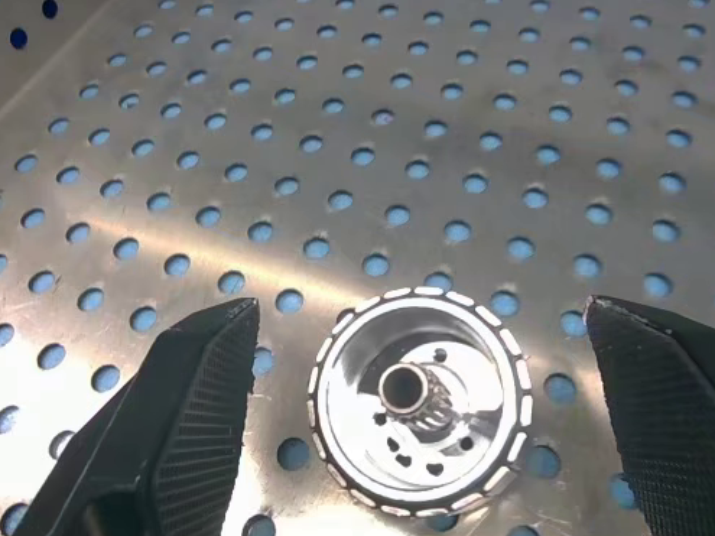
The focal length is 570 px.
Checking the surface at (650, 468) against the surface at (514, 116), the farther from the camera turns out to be the surface at (514, 116).
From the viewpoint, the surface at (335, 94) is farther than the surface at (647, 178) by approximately 23 millimeters.
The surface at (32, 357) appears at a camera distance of 137 millimeters.
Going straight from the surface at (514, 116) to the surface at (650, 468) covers 109 millimeters.
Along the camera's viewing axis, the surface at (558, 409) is 119 millimeters out.
